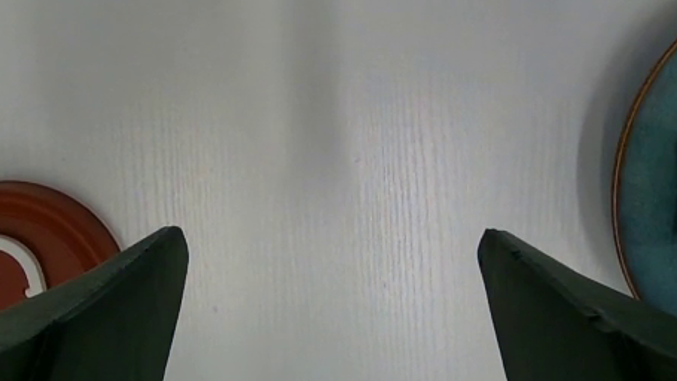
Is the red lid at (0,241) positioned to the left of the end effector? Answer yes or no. Yes
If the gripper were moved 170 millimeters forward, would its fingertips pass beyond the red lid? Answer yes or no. Yes
